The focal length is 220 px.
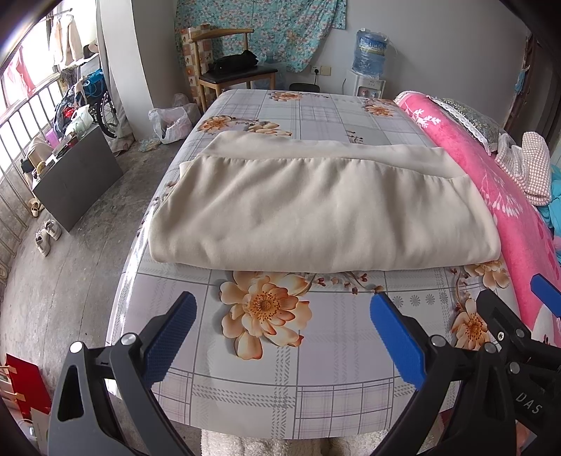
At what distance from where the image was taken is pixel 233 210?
9.71 inches

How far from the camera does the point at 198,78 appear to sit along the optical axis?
99.8 cm

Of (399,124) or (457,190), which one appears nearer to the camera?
(457,190)

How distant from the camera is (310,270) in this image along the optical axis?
0.713 feet

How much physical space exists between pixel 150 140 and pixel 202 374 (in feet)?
5.181

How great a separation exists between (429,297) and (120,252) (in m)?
1.058

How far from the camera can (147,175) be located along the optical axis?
1039 millimetres

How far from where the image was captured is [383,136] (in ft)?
1.332

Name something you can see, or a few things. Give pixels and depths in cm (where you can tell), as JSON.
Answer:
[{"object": "floral bedsheet", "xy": [274, 358], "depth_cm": 18.1}, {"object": "water dispenser", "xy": [368, 63]}, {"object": "large beige garment", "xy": [316, 210], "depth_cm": 23.4}, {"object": "wooden chair", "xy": [231, 70], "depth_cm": 93.2}]

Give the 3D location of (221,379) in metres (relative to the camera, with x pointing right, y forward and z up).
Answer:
(-0.056, 0.167, -0.136)

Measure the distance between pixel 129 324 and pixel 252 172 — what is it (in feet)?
0.796

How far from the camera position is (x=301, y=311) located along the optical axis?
0.208m

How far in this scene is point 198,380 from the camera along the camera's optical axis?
16.4 cm

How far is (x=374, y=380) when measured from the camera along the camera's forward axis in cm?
16.1

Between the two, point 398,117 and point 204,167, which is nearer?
point 204,167

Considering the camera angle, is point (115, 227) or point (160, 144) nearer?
point (115, 227)

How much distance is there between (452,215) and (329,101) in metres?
0.466

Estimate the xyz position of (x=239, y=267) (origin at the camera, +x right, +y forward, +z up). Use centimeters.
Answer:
(-4.1, 21.7, -3.2)
